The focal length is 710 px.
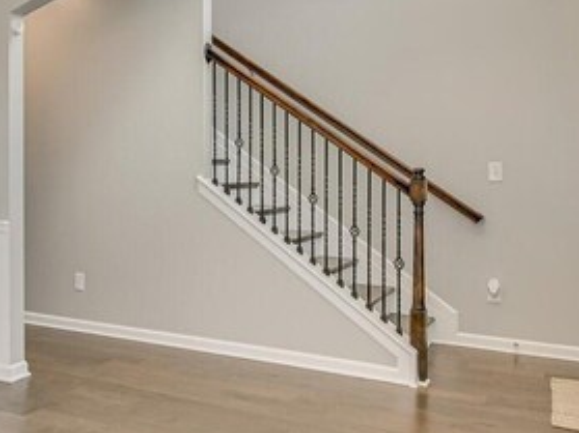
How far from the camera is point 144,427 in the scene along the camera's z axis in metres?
3.18

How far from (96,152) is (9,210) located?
1.16m

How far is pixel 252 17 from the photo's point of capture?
5335 millimetres

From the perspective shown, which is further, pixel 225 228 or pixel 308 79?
pixel 308 79

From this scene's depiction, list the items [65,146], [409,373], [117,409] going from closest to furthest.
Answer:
[117,409]
[409,373]
[65,146]

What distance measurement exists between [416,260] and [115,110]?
7.17ft

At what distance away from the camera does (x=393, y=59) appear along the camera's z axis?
16.3ft

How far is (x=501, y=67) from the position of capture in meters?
4.73

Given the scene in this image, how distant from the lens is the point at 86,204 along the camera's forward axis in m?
4.79

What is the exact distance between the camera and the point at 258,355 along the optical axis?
4.34m

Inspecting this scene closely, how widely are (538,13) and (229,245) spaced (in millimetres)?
2370

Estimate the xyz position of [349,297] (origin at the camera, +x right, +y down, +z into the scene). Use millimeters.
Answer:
(315, 448, 4143)

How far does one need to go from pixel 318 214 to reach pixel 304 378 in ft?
4.73

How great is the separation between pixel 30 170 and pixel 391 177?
262cm

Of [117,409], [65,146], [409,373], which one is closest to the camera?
[117,409]

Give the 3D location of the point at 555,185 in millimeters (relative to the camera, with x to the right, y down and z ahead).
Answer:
(1570, -203, 4678)

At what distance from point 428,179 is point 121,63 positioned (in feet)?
7.25

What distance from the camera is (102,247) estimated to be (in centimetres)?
476

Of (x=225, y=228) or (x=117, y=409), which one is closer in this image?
(x=117, y=409)

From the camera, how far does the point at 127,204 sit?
467 cm

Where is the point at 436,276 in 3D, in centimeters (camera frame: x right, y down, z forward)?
(93, 38, 495)

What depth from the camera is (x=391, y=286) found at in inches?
191
